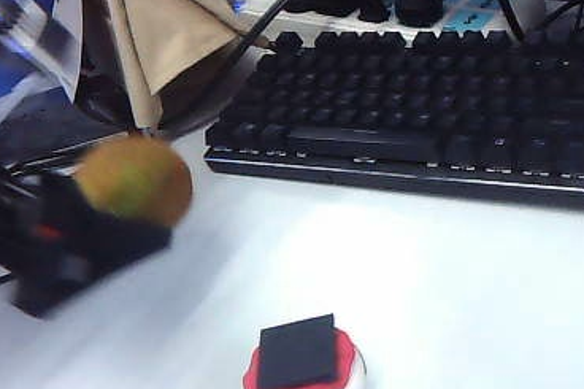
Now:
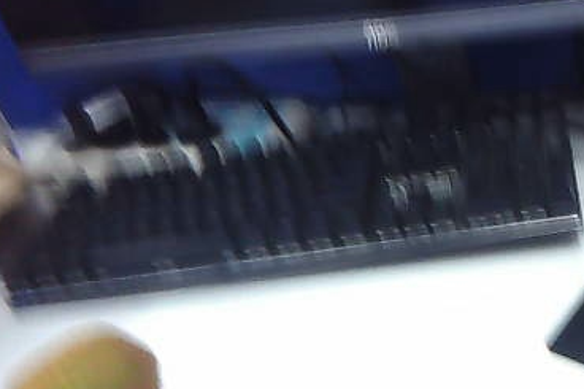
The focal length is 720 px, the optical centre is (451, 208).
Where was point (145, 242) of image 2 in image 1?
[348, 133]
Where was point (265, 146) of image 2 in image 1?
[490, 43]
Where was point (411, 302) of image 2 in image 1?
out of view
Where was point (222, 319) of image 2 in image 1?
[416, 236]
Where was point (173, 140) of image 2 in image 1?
[392, 17]
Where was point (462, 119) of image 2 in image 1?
out of view
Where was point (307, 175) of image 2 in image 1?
[533, 88]
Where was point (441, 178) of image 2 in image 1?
out of view
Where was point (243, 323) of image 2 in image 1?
[437, 246]
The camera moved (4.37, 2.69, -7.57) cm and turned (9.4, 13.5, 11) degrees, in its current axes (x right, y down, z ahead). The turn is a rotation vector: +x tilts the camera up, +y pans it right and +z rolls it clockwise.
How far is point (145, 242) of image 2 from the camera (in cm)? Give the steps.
Same point in image 1: (348, 133)
Lens distortion: small
Without the rotation = (348, 133) rotated by (-9.4, -13.5, -11) degrees = (164, 290)
Shift in y = 290 - 242 = 48 px
Pixels from centre = 290 - 208 = 82 px
Depth = (focal length * move down - pixels from centre * move ahead) / shift = (720 * 2.69 - 82 * (-7.57)) / 48 = (1936.8 - (-620.74)) / 48 = 2557.54 / 48 = 53.3 cm
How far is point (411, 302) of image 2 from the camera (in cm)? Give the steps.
Same point in image 1: out of view, so can't triangulate
Depth by eye: about 48.2 cm
